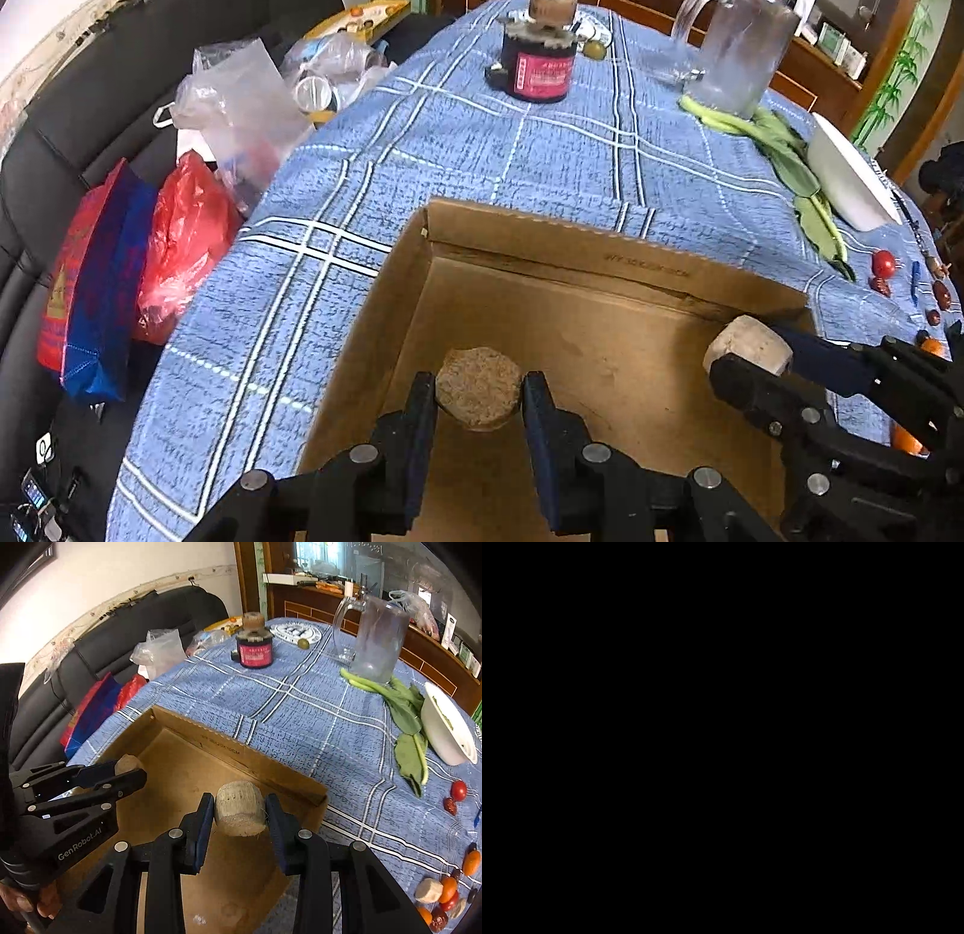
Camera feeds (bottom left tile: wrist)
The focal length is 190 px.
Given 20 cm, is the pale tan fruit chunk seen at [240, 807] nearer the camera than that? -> yes
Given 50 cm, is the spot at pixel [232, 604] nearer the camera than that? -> no
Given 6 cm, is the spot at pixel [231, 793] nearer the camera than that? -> no
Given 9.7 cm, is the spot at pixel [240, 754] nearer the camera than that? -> no
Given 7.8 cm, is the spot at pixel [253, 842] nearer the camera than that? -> no
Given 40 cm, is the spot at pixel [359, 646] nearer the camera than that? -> yes
